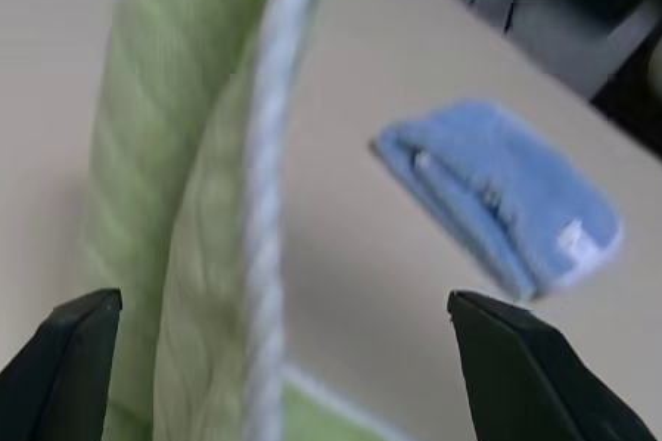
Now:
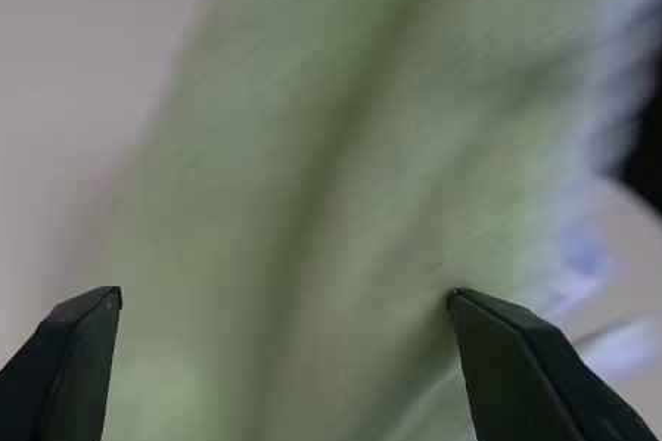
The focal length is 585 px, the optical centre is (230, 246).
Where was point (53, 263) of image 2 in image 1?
[46, 243]
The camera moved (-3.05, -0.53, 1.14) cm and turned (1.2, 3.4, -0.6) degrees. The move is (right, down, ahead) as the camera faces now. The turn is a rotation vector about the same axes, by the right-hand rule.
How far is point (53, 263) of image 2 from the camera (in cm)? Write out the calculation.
In image 1: (46, 243)
Lens distortion: small
With the camera's turn undone = (46, 243) rotated by (-1.2, -3.4, 0.6) degrees = (7, 253)
Disparity in x = 7 - 53 = -46 px
Pixels from centre = 7 - 230 = -223 px
Depth = (focal length × move right - pixels from centre × move ahead) / disparity = (585 × (-3.05) - (-223) × 1.14) / (-46) = (-1784.25 - (-254.22)) / (-46) = -1530.03 / (-46) = 33.3 cm
